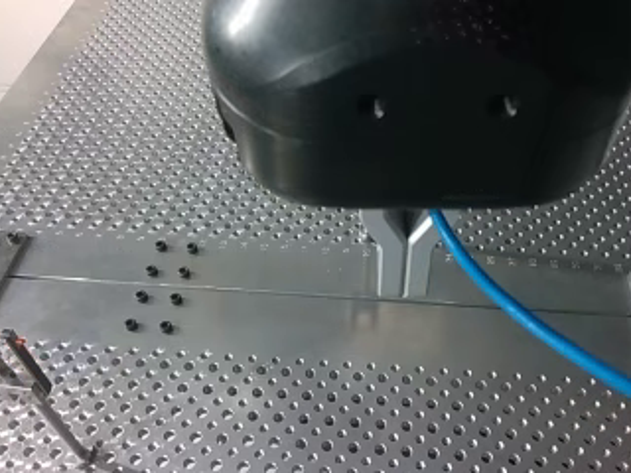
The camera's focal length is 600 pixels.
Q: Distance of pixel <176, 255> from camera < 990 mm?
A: Yep
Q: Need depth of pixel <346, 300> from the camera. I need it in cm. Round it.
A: Roughly 54 cm.
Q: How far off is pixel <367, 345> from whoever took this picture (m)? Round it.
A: Somewhere near 0.51 m.
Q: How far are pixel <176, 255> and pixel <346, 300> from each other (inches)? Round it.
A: I get 7 in.
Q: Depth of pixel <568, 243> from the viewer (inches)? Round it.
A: Approximately 23 in.
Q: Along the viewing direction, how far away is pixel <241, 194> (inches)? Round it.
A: Looks like 25 in.
